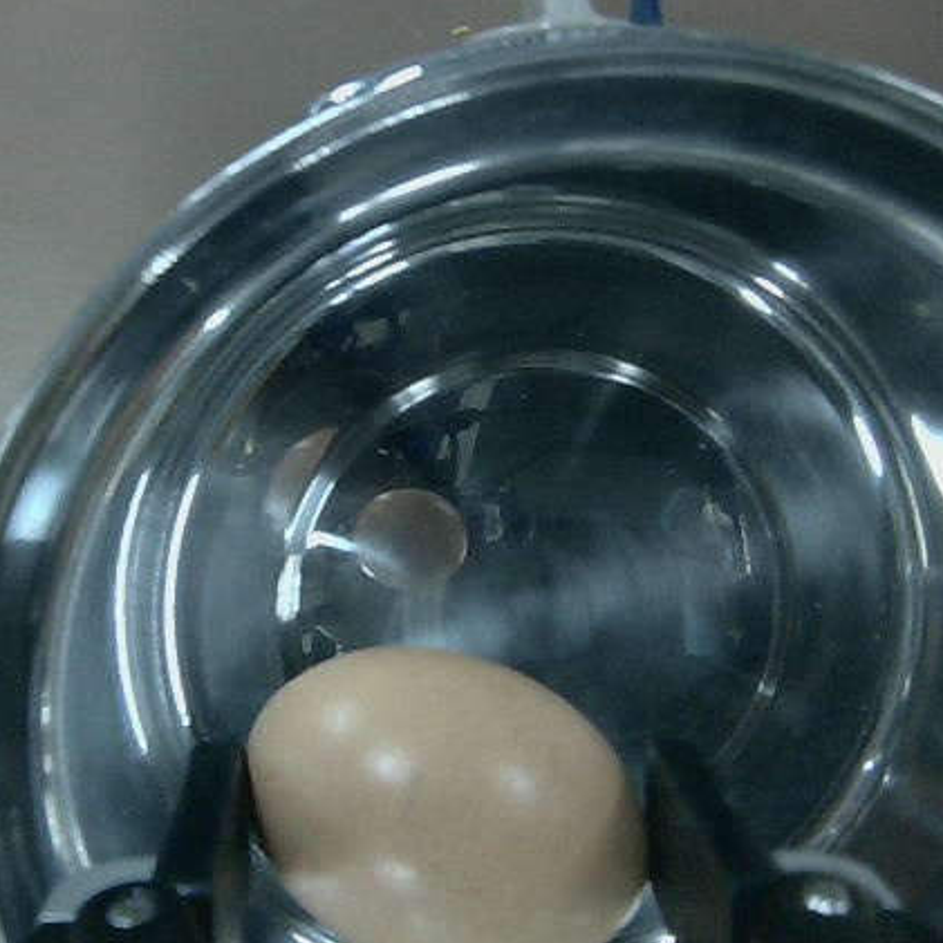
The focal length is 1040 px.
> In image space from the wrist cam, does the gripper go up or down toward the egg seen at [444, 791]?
Nudge it up.
